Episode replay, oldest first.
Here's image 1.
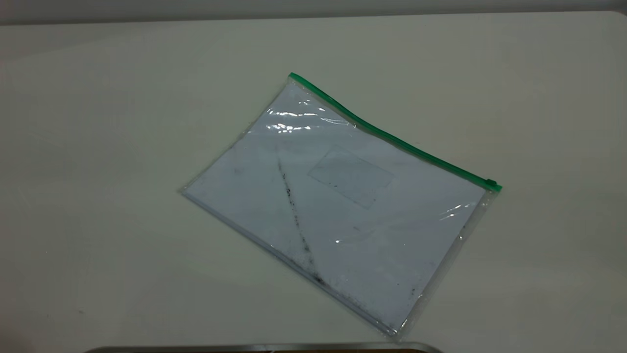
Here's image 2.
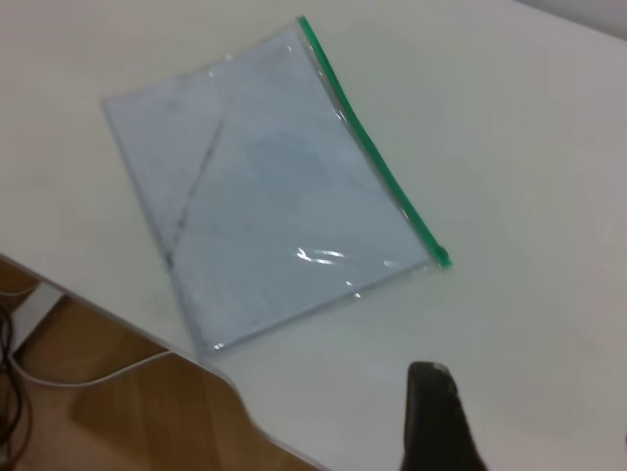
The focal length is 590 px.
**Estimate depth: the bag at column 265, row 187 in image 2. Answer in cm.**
57.7

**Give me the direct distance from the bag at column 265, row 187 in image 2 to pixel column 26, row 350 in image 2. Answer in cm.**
103.1

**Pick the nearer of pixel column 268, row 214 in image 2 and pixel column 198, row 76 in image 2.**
pixel column 268, row 214 in image 2

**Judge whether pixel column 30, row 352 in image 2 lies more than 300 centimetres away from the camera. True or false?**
False.

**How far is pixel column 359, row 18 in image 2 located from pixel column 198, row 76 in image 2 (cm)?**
20.3

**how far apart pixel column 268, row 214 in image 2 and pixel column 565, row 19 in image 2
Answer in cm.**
43.5

